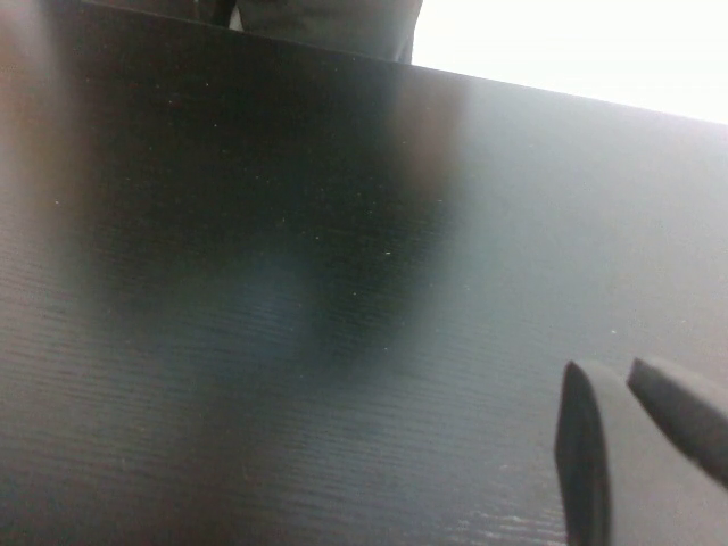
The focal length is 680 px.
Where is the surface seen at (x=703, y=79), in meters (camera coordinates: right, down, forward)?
(0.403, -0.233, 0.797)

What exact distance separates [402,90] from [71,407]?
1.292 ft

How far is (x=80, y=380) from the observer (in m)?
0.29

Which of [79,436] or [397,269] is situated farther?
[397,269]

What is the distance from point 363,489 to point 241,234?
17.1 cm

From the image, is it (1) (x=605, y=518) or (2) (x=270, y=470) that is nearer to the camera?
(1) (x=605, y=518)

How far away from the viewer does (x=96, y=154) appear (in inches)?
16.80

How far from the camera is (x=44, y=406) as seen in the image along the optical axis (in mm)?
283

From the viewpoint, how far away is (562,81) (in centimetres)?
80.2

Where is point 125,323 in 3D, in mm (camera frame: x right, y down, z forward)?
(-108, 20, 324)

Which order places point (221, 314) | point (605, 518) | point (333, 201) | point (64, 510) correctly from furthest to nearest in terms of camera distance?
1. point (333, 201)
2. point (221, 314)
3. point (64, 510)
4. point (605, 518)

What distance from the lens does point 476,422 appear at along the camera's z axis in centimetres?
31.7

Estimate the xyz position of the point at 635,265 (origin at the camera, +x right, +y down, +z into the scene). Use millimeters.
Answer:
(178, -10, 438)

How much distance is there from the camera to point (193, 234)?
383mm

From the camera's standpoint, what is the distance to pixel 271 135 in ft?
1.58

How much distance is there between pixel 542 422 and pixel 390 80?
361mm

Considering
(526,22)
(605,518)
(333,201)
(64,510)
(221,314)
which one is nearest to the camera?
(605,518)

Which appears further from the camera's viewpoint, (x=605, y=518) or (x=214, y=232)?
(x=214, y=232)

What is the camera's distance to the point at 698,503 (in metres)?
0.07

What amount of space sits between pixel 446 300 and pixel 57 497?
214mm

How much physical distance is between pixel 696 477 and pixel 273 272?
0.989ft

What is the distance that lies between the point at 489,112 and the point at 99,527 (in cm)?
44.9

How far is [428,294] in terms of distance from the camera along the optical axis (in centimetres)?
38.0
